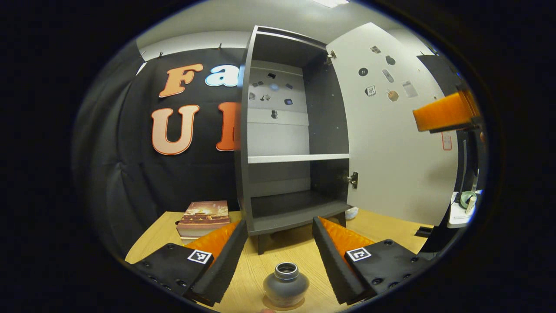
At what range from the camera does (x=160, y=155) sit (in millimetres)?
562

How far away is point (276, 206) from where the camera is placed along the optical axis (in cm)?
46.5

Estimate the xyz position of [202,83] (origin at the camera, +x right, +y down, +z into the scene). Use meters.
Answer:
(-0.441, -0.502, 0.623)

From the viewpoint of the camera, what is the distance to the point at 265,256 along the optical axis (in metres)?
0.326

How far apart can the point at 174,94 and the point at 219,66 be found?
13.66 inches

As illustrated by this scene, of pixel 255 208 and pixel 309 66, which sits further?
pixel 309 66

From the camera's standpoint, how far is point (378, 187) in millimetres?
306

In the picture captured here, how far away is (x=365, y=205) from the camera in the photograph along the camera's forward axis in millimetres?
339

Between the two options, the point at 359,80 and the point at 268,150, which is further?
the point at 268,150

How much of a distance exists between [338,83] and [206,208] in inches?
29.18

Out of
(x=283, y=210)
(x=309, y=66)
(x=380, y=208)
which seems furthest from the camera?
(x=309, y=66)

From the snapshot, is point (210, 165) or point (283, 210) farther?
point (210, 165)

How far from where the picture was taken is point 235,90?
68.6 cm

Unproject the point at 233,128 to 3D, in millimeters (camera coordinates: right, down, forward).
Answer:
(-225, -177, 682)

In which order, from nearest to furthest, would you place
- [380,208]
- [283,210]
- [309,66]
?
1. [380,208]
2. [283,210]
3. [309,66]

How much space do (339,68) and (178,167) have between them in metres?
0.911

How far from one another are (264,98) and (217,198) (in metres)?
0.630

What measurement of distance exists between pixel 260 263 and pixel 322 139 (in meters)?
0.573

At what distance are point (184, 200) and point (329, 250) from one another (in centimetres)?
79.6

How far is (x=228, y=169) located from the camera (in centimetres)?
68.5

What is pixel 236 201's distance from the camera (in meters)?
0.706

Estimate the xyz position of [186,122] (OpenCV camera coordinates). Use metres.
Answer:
(-0.480, -0.212, 0.602)

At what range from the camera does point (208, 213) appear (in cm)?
40.4
